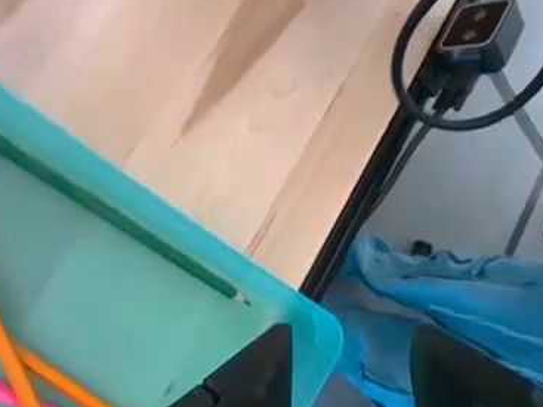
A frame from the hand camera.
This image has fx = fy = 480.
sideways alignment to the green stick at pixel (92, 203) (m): left by 0.12
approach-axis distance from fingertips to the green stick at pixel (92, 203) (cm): 14
